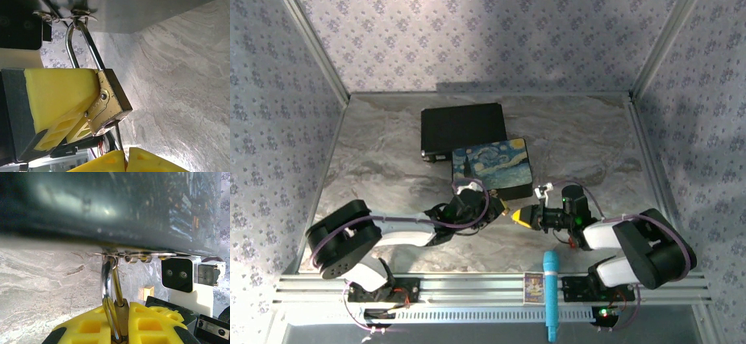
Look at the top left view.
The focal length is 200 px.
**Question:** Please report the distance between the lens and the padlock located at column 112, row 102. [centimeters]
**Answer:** 10

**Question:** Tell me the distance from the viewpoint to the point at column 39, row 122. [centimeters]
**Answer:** 10

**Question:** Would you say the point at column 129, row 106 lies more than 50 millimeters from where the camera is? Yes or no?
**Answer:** yes

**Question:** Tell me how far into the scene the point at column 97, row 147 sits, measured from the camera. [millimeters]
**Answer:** 514

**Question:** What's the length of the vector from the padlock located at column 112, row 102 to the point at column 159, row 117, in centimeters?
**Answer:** 12

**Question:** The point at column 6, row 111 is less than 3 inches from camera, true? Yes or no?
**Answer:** no

